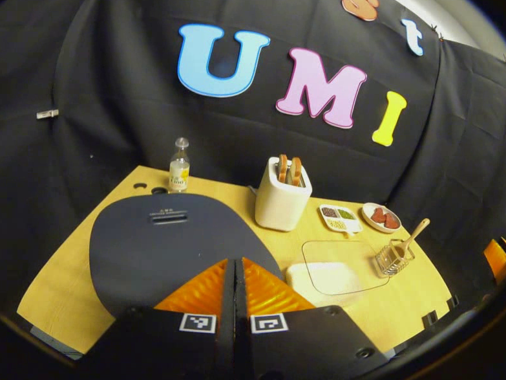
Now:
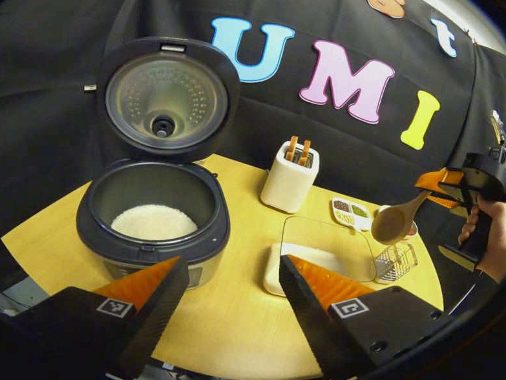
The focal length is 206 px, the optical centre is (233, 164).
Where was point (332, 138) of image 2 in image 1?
[309, 146]
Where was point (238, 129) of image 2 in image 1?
[214, 147]
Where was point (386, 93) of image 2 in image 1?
[358, 97]
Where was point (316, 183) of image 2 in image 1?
hidden
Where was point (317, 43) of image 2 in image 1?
[293, 51]
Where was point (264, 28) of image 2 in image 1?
[238, 35]
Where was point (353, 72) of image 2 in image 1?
[328, 79]
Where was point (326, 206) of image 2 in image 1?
[315, 216]
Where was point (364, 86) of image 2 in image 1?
[338, 92]
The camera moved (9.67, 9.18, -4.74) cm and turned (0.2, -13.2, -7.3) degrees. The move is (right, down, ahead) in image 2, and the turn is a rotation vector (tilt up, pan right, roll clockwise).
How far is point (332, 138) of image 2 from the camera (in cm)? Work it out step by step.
Same point in image 1: (309, 146)
Lens distortion: too large to triangulate
Depth ≈ 75.9 cm
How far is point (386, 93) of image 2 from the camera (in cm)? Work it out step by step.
Same point in image 1: (358, 97)
Lens distortion: too large to triangulate
Depth ≈ 61.9 cm
